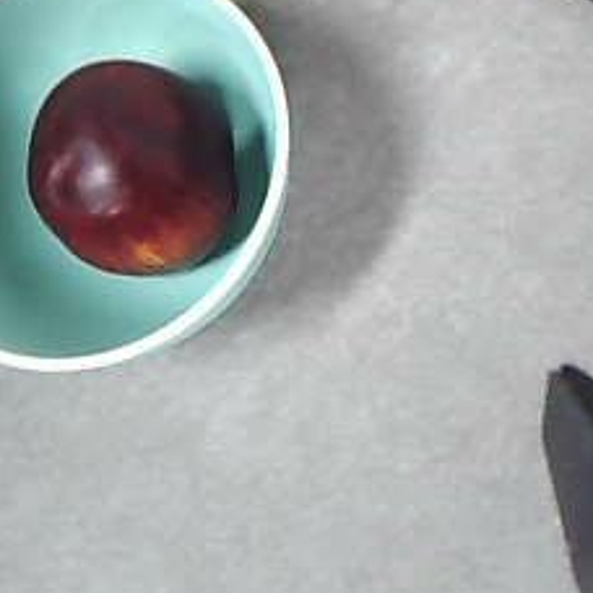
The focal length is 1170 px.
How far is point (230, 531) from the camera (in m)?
0.33
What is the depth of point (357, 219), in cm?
35.4
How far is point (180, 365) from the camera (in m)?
0.35
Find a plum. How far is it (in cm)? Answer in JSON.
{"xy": [133, 188], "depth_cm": 31.3}
